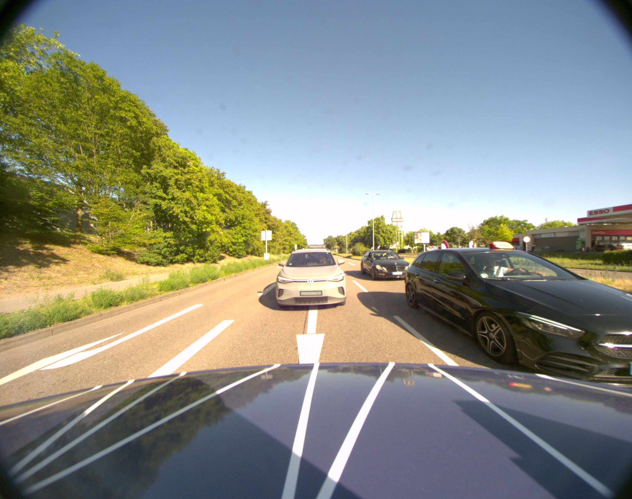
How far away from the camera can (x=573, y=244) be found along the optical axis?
36337 mm

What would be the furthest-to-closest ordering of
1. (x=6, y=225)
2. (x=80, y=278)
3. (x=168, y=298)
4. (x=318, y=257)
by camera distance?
1. (x=6, y=225)
2. (x=80, y=278)
3. (x=168, y=298)
4. (x=318, y=257)

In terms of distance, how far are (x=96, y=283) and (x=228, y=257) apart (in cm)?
1826

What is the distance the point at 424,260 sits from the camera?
17.3ft

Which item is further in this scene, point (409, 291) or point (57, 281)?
point (57, 281)

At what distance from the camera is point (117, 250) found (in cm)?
1344

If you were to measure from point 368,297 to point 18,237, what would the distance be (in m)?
17.1

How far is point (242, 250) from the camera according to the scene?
30.0 m

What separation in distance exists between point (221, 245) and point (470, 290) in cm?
2197

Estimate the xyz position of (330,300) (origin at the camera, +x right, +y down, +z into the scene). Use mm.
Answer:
(322, 1195, 5465)

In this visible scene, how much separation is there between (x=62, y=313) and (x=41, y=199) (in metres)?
10.4

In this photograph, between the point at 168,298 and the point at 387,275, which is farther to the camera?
the point at 387,275

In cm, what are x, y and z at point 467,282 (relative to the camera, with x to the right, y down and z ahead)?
(352, 72, 522)

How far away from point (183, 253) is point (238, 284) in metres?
12.3

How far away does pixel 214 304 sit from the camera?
7440mm

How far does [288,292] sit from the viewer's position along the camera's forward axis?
544 centimetres

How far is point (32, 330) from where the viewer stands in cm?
432

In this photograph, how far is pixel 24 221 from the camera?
420 inches

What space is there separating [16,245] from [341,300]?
49.8 feet

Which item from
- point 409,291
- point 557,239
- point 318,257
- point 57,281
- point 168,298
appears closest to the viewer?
point 409,291

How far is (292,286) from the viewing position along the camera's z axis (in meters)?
5.40

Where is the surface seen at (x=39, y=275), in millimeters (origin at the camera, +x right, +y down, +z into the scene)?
(-10723, 899, 8562)

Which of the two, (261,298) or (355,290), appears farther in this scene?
(355,290)
